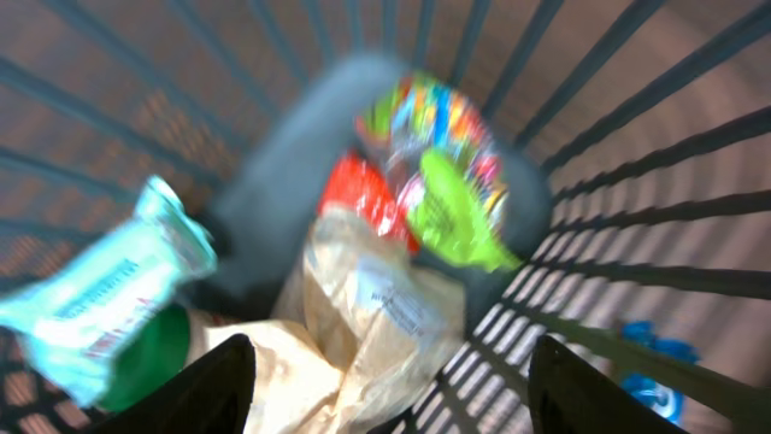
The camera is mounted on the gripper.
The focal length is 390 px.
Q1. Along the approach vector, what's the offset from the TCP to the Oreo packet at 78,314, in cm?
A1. 10.0 cm

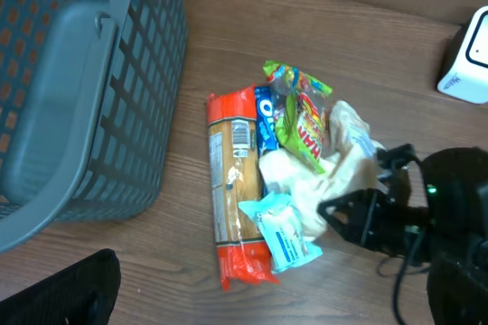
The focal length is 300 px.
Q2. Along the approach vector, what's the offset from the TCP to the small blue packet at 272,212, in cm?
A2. 26.0 cm

